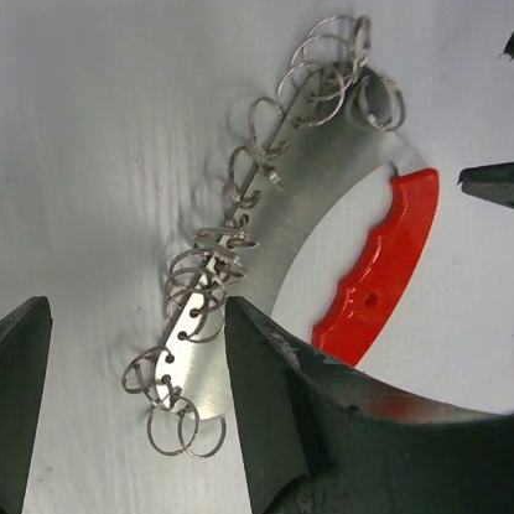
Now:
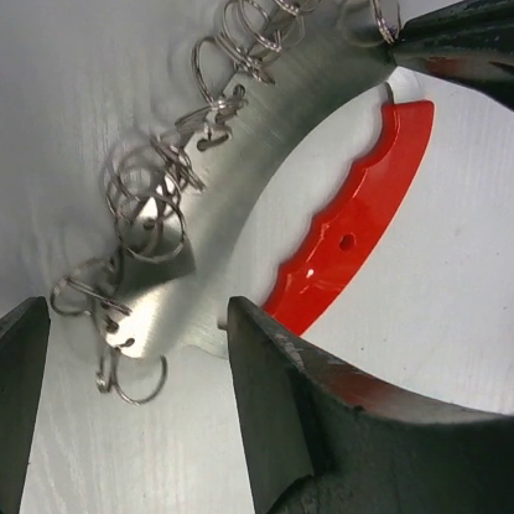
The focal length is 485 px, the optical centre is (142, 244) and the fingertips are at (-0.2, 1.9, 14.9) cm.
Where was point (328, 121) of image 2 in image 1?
[342, 198]
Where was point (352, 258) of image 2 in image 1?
[377, 314]
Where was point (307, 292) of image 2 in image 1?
[340, 349]
